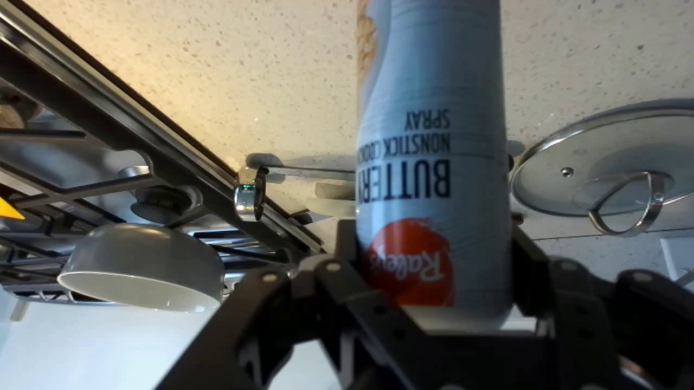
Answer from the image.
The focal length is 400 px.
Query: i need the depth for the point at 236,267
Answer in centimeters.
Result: 57.8
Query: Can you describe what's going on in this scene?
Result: This is a kitchen seen upside down, with a spray can of cooking spray in front of the camera, at a black gripper. Behind it are a speckled light countertop, a gas stove with a grey bowl-shaped pan on it, and a glass lid with a metal handle.
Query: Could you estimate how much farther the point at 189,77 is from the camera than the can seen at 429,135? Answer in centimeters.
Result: 16.6
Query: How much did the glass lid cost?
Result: Can't tell from the photo.
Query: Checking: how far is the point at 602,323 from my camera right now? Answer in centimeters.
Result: 9.0
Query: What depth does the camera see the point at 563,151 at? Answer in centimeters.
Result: 31.9
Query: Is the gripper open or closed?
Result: It appears to be closed around the object between its fingers.
